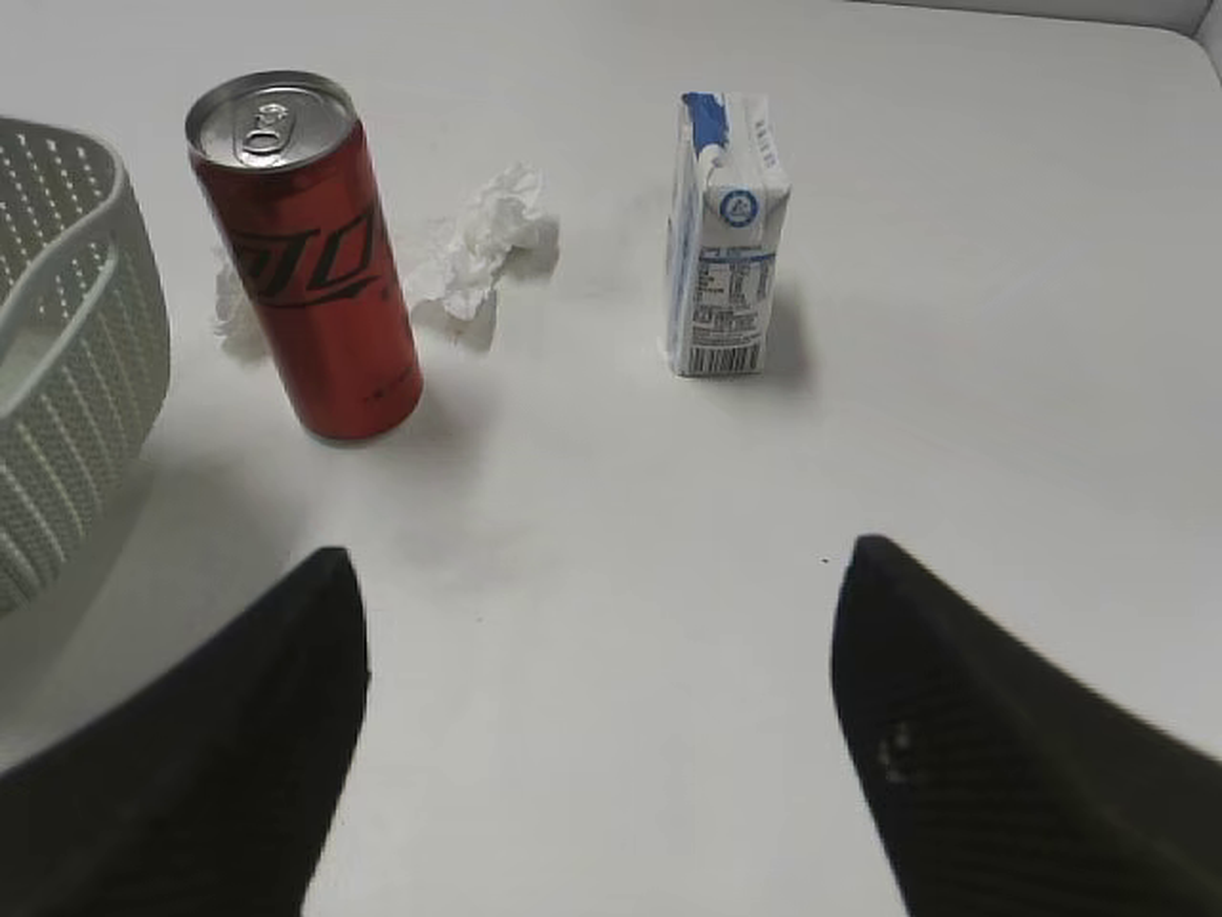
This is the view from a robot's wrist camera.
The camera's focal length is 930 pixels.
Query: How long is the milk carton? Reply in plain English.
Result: 115 millimeters, roughly.
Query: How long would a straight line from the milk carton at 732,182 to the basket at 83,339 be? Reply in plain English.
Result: ~219 millimeters
